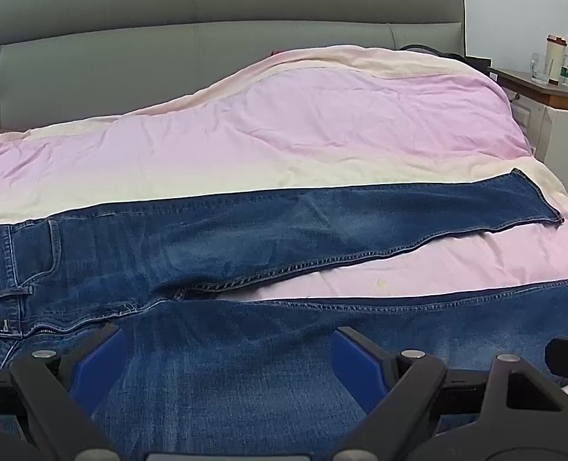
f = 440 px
Of the two, the point at (392, 341) and the point at (324, 79), which one is farther back?
The point at (324, 79) is farther.
If you stretched a string from the point at (279, 129) straight to the point at (236, 441), how long would it be in cm?
Estimated: 76.8cm.
230cm: is the point at (279, 129) farther than that from the camera? (yes/no)
no
Let me know the depth of the point at (497, 104). Measure in cm.
Depth: 115.4cm.
What's the straight distance from the point at (451, 69) over to the point at (497, 104) in cm?
approx 18.1cm
Of the two, the point at (236, 441) and the point at (451, 69), which is closest to the camera?
It's the point at (236, 441).
